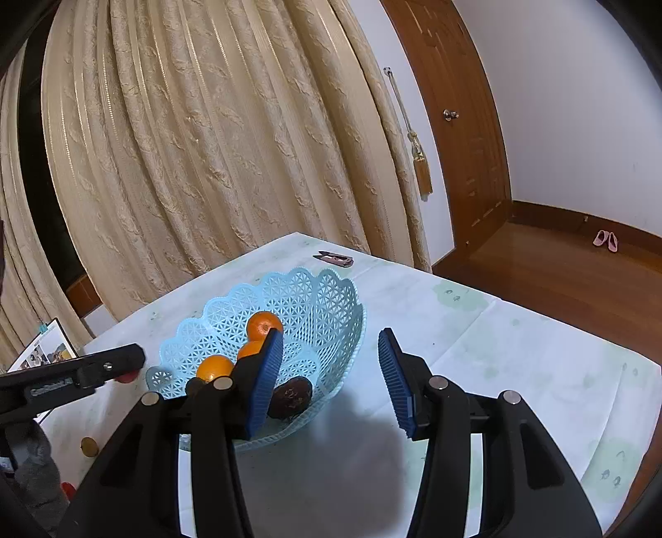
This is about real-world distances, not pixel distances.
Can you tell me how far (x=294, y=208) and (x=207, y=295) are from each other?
0.47m

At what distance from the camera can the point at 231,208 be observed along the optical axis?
2.182ft

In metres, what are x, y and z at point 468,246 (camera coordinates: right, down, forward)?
(0.949, -0.171, 1.530)

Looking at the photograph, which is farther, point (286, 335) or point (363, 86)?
point (363, 86)

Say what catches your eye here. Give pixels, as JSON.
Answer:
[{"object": "white wall", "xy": [579, 104]}]

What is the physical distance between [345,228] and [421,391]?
2.775ft

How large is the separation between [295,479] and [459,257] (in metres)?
1.64

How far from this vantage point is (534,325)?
0.16 metres

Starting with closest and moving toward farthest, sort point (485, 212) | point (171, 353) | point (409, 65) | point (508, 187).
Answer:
1. point (171, 353)
2. point (409, 65)
3. point (485, 212)
4. point (508, 187)

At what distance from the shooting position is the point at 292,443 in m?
0.15

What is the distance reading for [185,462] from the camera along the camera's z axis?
14.6cm

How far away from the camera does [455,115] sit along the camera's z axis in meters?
1.14

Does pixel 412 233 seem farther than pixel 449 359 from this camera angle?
Yes

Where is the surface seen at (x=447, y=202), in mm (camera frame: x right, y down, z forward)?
(686, -395, 1314)

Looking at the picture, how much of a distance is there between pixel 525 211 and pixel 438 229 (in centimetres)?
119.8

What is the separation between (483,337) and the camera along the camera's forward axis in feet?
0.58

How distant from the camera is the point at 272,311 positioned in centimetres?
28.7

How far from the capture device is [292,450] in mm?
147
